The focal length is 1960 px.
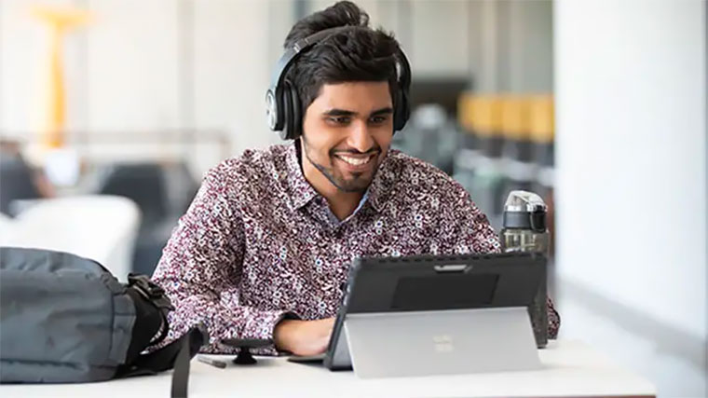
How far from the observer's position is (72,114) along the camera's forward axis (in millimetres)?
16860

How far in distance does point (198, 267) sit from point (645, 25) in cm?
376

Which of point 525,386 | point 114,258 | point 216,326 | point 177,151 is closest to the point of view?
point 525,386

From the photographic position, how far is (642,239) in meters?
6.72

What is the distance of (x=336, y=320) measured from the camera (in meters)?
2.68

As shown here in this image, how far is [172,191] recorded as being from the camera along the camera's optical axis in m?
14.3

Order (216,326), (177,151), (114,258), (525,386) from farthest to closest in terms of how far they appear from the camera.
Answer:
(177,151)
(114,258)
(216,326)
(525,386)

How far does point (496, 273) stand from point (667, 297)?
13.5 ft

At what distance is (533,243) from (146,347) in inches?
25.3

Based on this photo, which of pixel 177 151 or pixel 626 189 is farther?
pixel 177 151

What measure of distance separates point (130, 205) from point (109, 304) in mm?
5339

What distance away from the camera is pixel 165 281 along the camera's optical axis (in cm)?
310

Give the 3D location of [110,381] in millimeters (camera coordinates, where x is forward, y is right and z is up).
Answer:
(2634, -328, -246)

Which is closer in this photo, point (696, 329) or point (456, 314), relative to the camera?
point (456, 314)

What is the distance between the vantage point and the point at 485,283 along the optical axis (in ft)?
8.72

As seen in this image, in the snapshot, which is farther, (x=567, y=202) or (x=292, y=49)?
(x=567, y=202)

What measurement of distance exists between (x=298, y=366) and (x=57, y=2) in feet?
47.3

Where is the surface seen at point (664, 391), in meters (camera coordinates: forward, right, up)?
(6.49, 1.03, -0.64)

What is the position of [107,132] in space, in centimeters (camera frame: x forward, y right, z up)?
(1686, -212, 57)

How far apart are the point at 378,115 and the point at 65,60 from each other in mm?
13894

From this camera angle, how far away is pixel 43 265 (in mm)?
2682

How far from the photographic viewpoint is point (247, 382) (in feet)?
8.49

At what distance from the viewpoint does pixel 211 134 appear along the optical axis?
17231 millimetres
